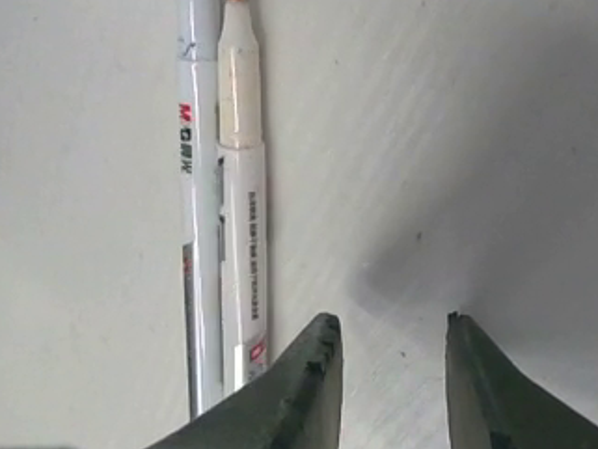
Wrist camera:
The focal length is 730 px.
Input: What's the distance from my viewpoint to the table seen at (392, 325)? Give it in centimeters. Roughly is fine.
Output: 16 centimeters
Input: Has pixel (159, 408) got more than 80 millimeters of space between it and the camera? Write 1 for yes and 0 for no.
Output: 1
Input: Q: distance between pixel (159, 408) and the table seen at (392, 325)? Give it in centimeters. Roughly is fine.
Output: 8 centimeters
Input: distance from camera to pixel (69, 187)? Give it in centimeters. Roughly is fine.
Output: 19 centimeters
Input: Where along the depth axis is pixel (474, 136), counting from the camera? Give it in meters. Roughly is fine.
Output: 0.13 meters
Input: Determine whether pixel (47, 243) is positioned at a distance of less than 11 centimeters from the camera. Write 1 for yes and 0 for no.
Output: 0
